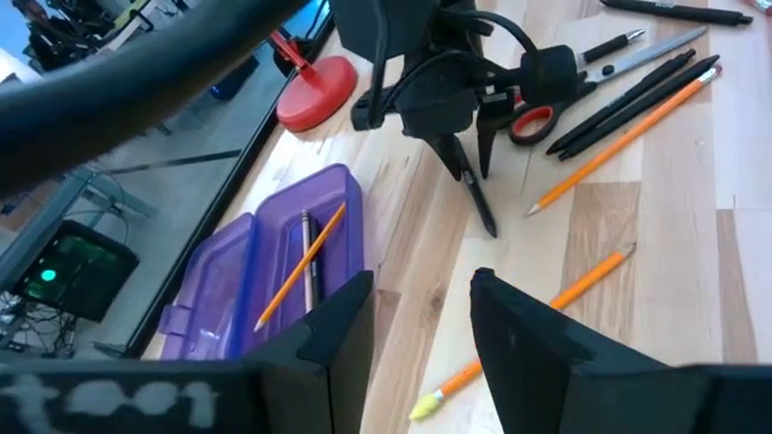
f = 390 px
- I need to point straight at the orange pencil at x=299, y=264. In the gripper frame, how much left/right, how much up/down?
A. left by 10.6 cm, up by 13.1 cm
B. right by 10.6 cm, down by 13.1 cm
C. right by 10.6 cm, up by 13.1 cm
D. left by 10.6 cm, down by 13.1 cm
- D. left by 10.6 cm, down by 13.1 cm
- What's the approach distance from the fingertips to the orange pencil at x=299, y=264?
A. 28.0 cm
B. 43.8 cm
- A. 28.0 cm
